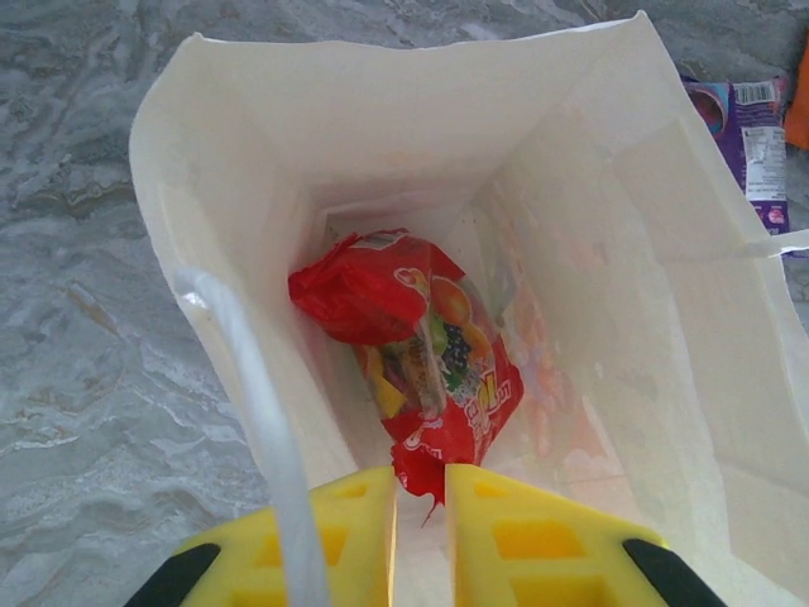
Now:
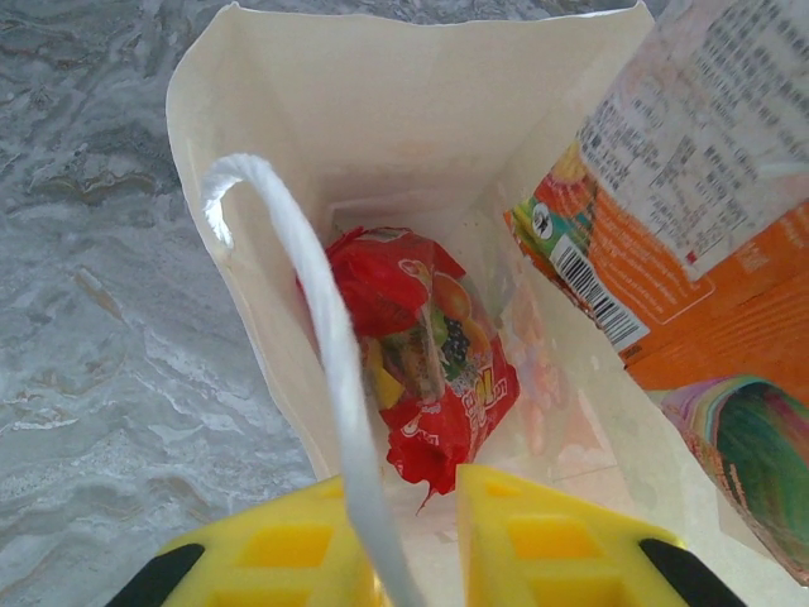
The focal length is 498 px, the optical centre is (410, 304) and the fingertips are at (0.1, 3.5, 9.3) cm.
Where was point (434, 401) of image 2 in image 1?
[435, 416]
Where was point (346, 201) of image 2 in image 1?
[340, 206]
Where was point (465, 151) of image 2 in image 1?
[458, 156]
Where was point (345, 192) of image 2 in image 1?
[338, 198]
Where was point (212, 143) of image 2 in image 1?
[188, 180]
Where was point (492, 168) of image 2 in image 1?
[488, 169]
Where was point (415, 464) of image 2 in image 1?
[419, 477]
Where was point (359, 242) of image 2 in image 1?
[353, 251]
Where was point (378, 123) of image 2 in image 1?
[363, 137]
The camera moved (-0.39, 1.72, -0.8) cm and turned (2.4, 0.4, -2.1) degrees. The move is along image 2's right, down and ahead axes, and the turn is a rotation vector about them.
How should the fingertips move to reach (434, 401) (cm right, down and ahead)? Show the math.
In image 1: (435, 416)
Lens distortion: small
Without the rotation = (435, 416) rotated by (-2.4, -0.4, 2.1) degrees = (427, 439)
Parallax in y = 439 - 401 = 38 px
Pixels from centre = 439 - 304 = 135 px
Depth = (focal length * move down - pixels from centre * move ahead) / parallax = (498 * 1.72 - 135 * (-0.8)) / 38 = (856.56 - (-108)) / 38 = 964.56 / 38 = 25.4 cm
Right of the camera = (x - centre x) * depth / focal length = (434 - 410) * 25.4 / 498 = 1.2 cm
Down from the camera = (y - centre y) * depth / focal length = (401 - 304) * 25.4 / 498 = 4.9 cm
From the fingertips = (right, down, depth) - fingertips = (1.2, 4.9, 25.4) - (0.1, 3.5, 9.3) = (1.1, 1.4, 16.1) cm
Between the fingers? no
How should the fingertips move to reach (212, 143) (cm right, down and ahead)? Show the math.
In image 1: (188, 180)
Lens distortion: small
Without the rotation = (188, 180) rotated by (-2.4, -0.4, 2.1) degrees = (190, 194)
Parallax in y = 194 - 143 = 51 px
Pixels from centre = 194 - 304 = -110 px
Depth = (focal length * move down - pixels from centre * move ahead) / parallax = (498 * 1.72 - (-110) * (-0.8)) / 51 = (856.56 - 88) / 51 = 768.56 / 51 = 15.1 cm
Right of the camera = (x - centre x) * depth / focal length = (212 - 410) * 15.1 / 498 = -6.0 cm
Down from the camera = (y - centre y) * depth / focal length = (143 - 304) * 15.1 / 498 = -4.9 cm
From the fingertips = (right, down, depth) - fingertips = (-6.0, -4.9, 15.1) - (0.1, 3.5, 9.3) = (-6.1, -8.4, 5.8) cm
Between the fingers? no
